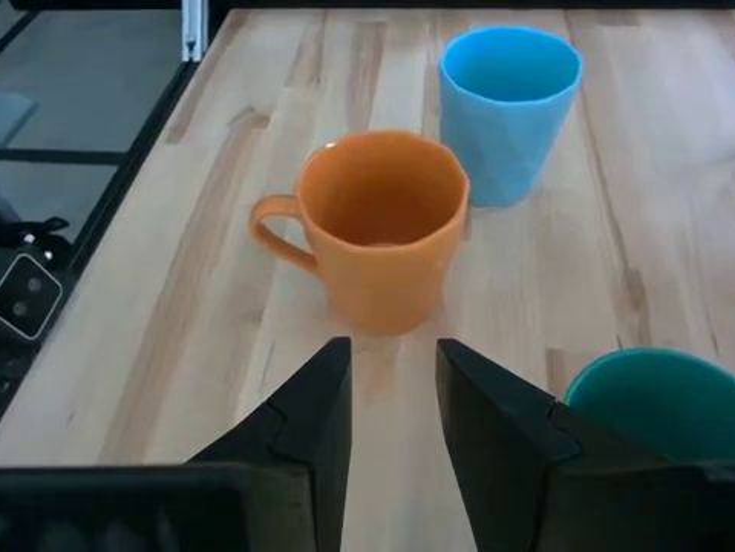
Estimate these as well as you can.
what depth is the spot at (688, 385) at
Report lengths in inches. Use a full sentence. The estimated depth of the spot at (688, 385) from the camera is 7.4 inches.
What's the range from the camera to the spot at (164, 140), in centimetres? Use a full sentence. The spot at (164, 140) has a depth from the camera of 43.1 centimetres.
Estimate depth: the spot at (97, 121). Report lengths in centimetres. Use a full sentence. Measured from the camera, the spot at (97, 121) is 174.4 centimetres away.
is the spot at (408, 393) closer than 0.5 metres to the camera yes
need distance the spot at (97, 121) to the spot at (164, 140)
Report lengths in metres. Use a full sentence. Going straight from the spot at (97, 121) to the spot at (164, 140) covers 1.591 metres.
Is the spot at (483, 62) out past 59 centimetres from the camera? no
